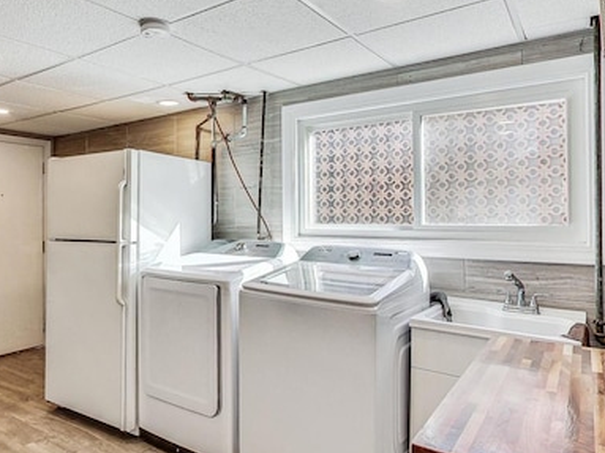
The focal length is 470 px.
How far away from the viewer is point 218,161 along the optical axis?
11.5 ft

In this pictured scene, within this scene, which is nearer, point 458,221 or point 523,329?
point 523,329

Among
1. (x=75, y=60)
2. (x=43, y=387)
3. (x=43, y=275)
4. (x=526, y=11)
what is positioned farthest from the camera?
(x=43, y=275)

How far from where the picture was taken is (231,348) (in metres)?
2.40

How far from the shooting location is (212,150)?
3.55 m

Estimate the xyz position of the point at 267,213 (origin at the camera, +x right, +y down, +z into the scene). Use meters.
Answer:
(-0.26, -0.08, 3.29)

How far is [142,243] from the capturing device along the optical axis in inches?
111

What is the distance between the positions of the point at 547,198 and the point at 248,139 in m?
1.90

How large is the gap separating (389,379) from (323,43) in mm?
1630

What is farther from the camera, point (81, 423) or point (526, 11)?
point (81, 423)

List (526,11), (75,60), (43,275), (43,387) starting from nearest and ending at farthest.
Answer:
(526,11), (75,60), (43,387), (43,275)

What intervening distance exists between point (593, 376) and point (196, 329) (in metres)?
1.84

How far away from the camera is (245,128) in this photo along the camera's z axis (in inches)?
133

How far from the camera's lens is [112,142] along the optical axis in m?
4.28

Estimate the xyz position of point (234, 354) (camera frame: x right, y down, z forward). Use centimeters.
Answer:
(-37, 68, 242)

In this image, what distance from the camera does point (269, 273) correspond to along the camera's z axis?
254 cm

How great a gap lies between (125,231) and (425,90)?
1909mm

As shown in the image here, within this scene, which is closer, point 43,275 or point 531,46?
point 531,46

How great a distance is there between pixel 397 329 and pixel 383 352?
0.60 ft

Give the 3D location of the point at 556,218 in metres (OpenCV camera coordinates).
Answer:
(1.24, -0.03, 2.46)

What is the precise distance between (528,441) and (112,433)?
2.70m

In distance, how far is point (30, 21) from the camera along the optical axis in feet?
6.57

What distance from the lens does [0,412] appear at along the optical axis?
300 centimetres
